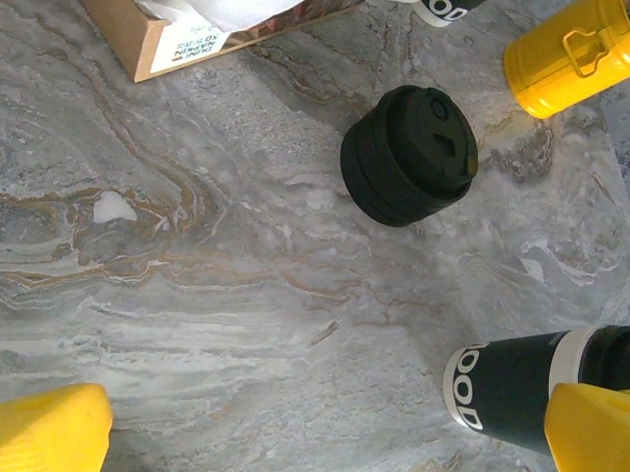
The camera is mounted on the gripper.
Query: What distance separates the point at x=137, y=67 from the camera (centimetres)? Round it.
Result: 25
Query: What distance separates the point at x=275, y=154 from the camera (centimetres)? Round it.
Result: 30
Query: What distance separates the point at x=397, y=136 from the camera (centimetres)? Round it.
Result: 28
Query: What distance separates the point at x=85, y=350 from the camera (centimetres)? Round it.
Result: 22
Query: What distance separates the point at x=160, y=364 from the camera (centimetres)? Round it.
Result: 23
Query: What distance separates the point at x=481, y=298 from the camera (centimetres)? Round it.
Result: 37
